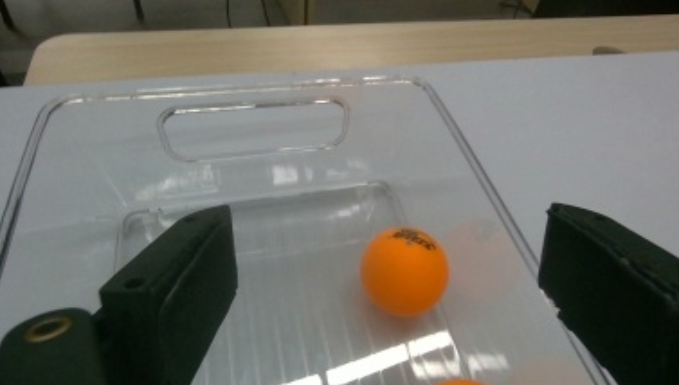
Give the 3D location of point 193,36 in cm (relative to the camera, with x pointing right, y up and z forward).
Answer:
(-13.2, 14.1, 35.9)

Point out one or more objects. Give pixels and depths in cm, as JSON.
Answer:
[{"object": "tray floor", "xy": [265, 220], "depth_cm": 22.2}]

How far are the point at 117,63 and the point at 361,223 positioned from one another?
25.3cm

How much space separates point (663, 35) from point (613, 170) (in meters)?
0.319

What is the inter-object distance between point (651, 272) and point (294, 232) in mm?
173

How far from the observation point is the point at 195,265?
7.6cm

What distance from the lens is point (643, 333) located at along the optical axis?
0.215 ft

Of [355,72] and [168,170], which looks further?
[355,72]

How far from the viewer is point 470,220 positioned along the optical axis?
0.767ft

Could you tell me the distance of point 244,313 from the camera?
188 millimetres

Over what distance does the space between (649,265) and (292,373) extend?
14.8cm

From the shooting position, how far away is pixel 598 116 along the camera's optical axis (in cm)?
31.3

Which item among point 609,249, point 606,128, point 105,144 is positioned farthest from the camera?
point 606,128

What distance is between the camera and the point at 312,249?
8.40 inches

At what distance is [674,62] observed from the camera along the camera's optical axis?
0.379 metres

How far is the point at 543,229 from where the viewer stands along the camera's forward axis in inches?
9.35

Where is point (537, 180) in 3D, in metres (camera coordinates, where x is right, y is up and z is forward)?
(0.135, 0.008, 0.262)

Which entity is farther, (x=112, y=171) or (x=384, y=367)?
(x=112, y=171)
